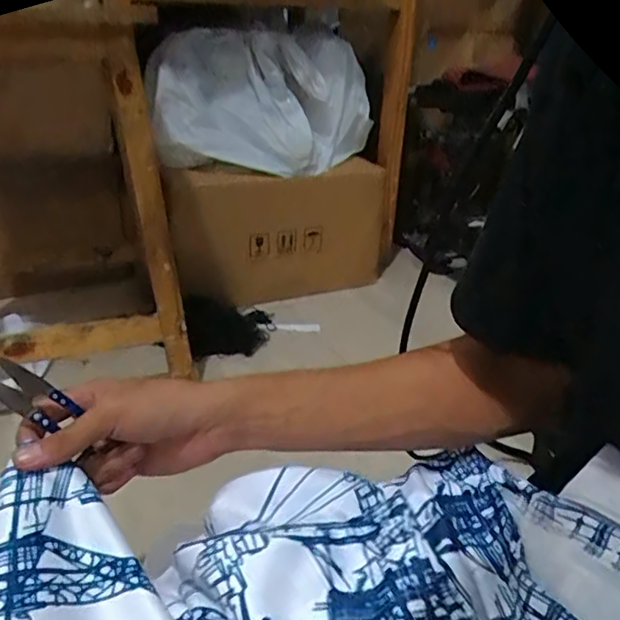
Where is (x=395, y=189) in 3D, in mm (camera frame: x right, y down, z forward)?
(175, -247, 1197)

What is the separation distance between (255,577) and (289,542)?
2.9cm

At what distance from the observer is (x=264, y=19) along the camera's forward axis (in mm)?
983

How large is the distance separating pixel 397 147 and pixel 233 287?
16.95 inches

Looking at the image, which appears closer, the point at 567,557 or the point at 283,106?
the point at 567,557

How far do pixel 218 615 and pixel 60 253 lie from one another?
90.9cm

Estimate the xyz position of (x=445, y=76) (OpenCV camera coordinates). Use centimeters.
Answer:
(30.1, -51.7, 129.9)

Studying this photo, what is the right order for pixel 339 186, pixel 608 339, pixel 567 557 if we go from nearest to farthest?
pixel 567 557 < pixel 608 339 < pixel 339 186

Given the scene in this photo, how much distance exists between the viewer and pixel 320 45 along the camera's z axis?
40.99 inches

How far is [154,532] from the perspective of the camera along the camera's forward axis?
0.663 meters

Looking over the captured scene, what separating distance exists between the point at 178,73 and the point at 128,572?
0.839 meters

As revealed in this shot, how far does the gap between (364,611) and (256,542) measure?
0.073 m

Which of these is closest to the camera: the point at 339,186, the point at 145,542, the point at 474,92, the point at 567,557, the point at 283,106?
the point at 567,557

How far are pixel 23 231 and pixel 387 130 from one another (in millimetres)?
691

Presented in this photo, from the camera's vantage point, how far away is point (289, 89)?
3.303 ft

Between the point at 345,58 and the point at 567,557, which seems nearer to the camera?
the point at 567,557

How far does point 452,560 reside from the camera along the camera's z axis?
1.201ft

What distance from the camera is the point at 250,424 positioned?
0.410m

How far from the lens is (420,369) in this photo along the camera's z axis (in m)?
0.432

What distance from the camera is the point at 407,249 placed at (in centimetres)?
138.5

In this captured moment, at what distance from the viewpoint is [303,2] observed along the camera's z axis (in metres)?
1.025

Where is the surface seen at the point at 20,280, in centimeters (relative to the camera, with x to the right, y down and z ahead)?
(-53.5, -5.4, 108.4)

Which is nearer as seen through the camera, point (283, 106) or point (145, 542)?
point (145, 542)
